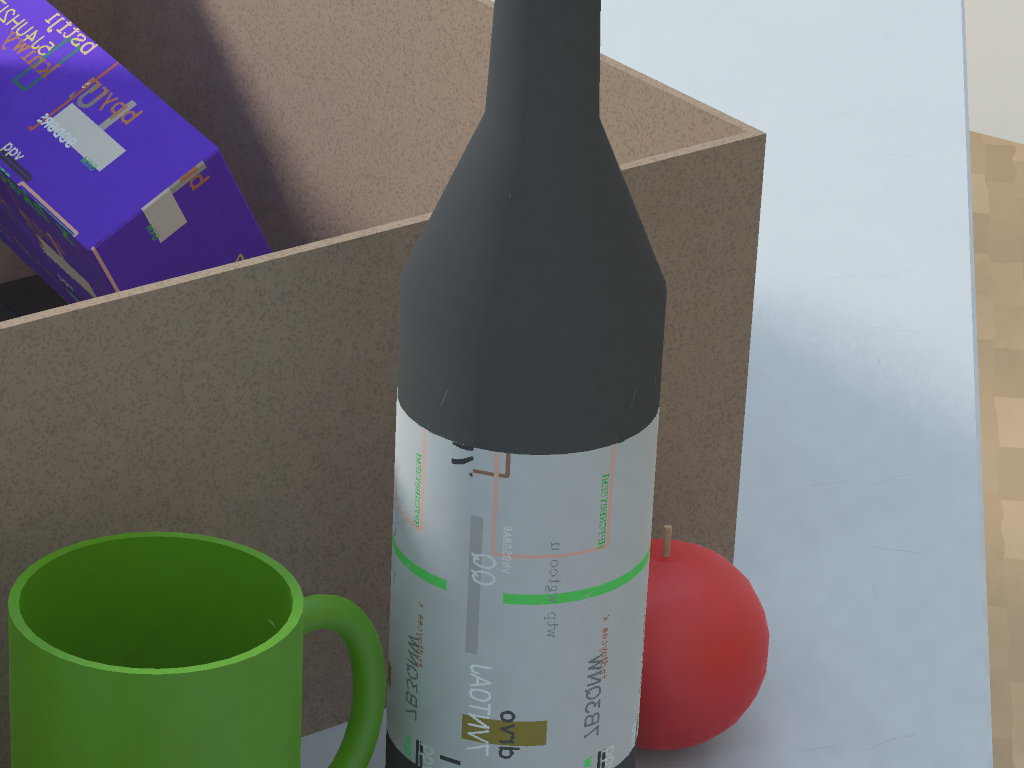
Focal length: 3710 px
whats closer to the camera the point at column 173, row 443 or the point at column 8, row 66
point at column 173, row 443
Which of these is closer to the viewer: the point at column 710, row 205 or the point at column 641, row 348?
point at column 641, row 348
depth of the point at column 726, row 399
[metres] Digits only.
1.25
Report the depth value at the point at column 34, row 302. [metres] Digits only.
1.45
dist the point at column 8, row 66 to the point at column 173, row 443? [metres] Digits only.
0.31
Tell me how far into the scene the point at column 393, row 121 sits, measured from the camera. [metres] Digits only.
1.38
